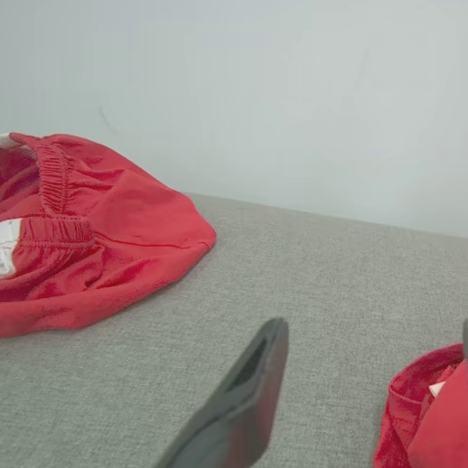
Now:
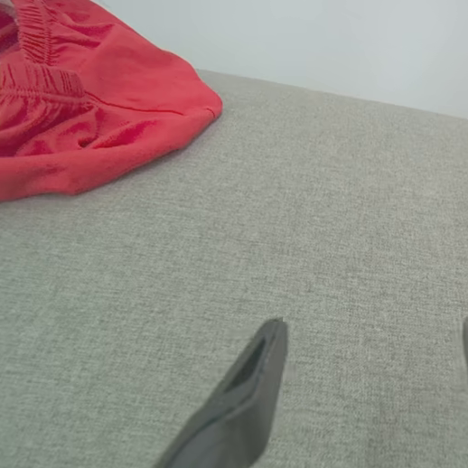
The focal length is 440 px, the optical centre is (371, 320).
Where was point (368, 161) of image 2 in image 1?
[342, 286]
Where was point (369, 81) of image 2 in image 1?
[353, 197]
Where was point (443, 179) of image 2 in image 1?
[409, 302]
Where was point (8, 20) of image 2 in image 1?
[30, 162]
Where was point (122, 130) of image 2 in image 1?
[124, 269]
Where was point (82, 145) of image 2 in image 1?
[88, 284]
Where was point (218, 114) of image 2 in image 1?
[211, 245]
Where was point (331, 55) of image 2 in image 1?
[318, 176]
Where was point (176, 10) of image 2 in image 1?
[182, 139]
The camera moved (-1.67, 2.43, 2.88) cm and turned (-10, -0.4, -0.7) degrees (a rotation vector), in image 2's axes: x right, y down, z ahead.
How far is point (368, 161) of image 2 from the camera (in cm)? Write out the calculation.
Same point in image 1: (342, 286)
Lens distortion: small
Corrected for the turn = (342, 286) rotated by (10, 0.4, 0.7) degrees = (345, 207)
Parallax in y = 207 - 161 = 46 px
Pixels from centre = 207 - 320 = -113 px
Depth = (focal length * move down - pixels from centre * move ahead) / parallax = (440 * 2.43 - (-113) * 2.88) / 46 = (1069.2 - (-325.44)) / 46 = 1394.64 / 46 = 30.3 cm
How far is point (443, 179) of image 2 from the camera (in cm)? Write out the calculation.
Same point in image 1: (409, 302)
Lens distortion: small
Corrected for the turn = (409, 302) rotated by (10, 0.4, 0.7) degrees = (414, 224)
Parallax in y = 224 - 179 = 45 px
Pixels from centre = 224 - 320 = -96 px
Depth = (focal length * move down - pixels from centre * move ahead) / parallax = (440 * 2.43 - (-96) * 2.88) / 45 = (1069.2 - (-276.48)) / 45 = 1345.68 / 45 = 29.9 cm
